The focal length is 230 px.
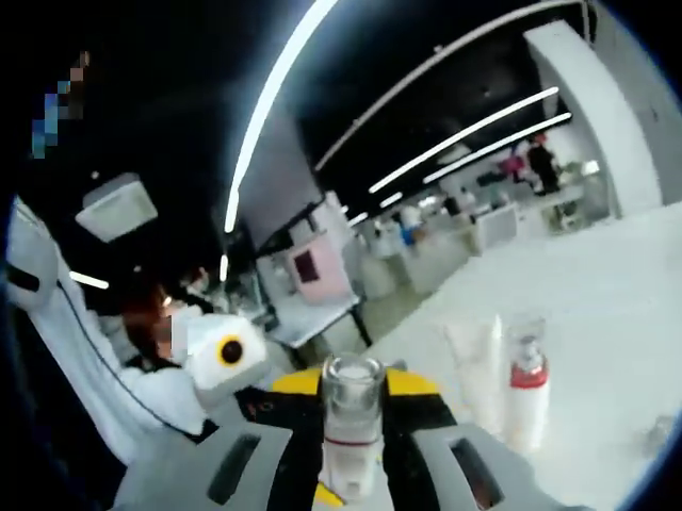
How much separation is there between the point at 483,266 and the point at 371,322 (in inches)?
82.11

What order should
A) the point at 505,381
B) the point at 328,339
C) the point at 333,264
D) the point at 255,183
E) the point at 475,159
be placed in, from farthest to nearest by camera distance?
the point at 475,159 > the point at 328,339 > the point at 255,183 > the point at 333,264 > the point at 505,381

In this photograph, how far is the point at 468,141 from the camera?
11.161 feet

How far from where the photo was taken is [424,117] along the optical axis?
2.932 meters

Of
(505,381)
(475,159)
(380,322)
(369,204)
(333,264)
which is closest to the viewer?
(505,381)

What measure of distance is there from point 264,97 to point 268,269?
3724 mm

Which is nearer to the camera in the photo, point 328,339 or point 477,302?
point 477,302

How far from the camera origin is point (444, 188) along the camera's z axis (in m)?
3.922

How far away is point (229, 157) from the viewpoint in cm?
206.8

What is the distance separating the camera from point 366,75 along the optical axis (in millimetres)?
1939

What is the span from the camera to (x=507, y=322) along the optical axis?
41.7 cm

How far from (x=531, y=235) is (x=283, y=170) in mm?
2159

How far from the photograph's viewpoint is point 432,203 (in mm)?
4025

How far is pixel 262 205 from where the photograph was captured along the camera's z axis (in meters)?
0.784

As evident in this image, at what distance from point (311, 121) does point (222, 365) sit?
3.203m

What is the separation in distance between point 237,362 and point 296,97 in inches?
114.24

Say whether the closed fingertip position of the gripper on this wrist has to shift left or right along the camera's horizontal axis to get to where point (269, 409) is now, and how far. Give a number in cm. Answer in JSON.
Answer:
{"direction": "left", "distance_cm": 4.1}

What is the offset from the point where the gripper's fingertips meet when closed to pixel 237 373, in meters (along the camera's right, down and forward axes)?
(-0.107, 0.032, 0.024)

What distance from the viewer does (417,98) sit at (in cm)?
251.2

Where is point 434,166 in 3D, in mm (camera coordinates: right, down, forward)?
(1545, -1943, 3916)

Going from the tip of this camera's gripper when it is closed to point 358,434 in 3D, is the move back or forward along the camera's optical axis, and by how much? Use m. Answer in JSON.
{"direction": "back", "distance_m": 0.042}

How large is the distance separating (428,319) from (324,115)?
2.913m

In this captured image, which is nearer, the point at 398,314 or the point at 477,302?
the point at 477,302

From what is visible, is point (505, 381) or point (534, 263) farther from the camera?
point (534, 263)

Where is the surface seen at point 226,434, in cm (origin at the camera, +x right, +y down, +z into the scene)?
(-3.9, 5.1, 4.6)

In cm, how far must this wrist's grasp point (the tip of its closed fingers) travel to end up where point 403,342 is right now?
49.5

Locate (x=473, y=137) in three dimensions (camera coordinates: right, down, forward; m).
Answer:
(2.227, -2.412, 3.319)
